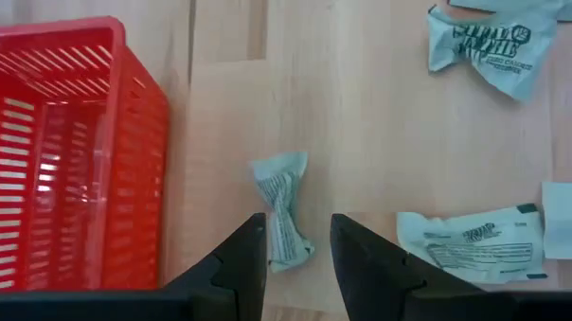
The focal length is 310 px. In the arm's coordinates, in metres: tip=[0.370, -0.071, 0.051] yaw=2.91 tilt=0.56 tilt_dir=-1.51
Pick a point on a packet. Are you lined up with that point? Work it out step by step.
Packet: at (278, 170)
Spot straight below the gripper: (307, 227)
Error right in the image ≈ -0.012 m
Error up in the image ≈ 0.027 m
Image right, in the arm's axes = (cos(yaw), sin(yaw)) = (cos(2.91), sin(2.91)) = (-0.973, 0.230)
Image up, in the arm's axes = (-sin(yaw), cos(yaw)) = (-0.230, -0.973)
Move = error right * image right + error up * image up = -0.012 * (-0.973, 0.230) + 0.027 * (-0.230, -0.973) = (0.005, -0.029) m
Target = tip + move = (0.370, -0.071) + (0.005, -0.029) = (0.375, -0.100) m
Length of the move = sqrt(0.005^2 + (-0.029)^2) = 0.029 m
Lined up (within 0.02 m)? 0.029 >= 0.02, so no
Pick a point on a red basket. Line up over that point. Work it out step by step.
Red basket: at (67, 102)
Spot straight below the gripper: (307, 227)
Error right in the image ≈ -0.144 m
Error up in the image ≈ 0.074 m
Image right, in the arm's axes = (cos(yaw), sin(yaw)) = (cos(2.91), sin(2.91)) = (-0.973, 0.230)
Image up, in the arm's axes = (-sin(yaw), cos(yaw)) = (-0.230, -0.973)
Move = error right * image right + error up * image up = -0.144 * (-0.973, 0.230) + 0.074 * (-0.230, -0.973) = (0.123, -0.105) m
Target = tip + move = (0.370, -0.071) + (0.123, -0.105) = (0.493, -0.176) m
Length of the move = sqrt(0.123^2 + (-0.105)^2) = 0.162 m
Lined up before the move (within 0.02 m)? 0.162 >= 0.02, so no
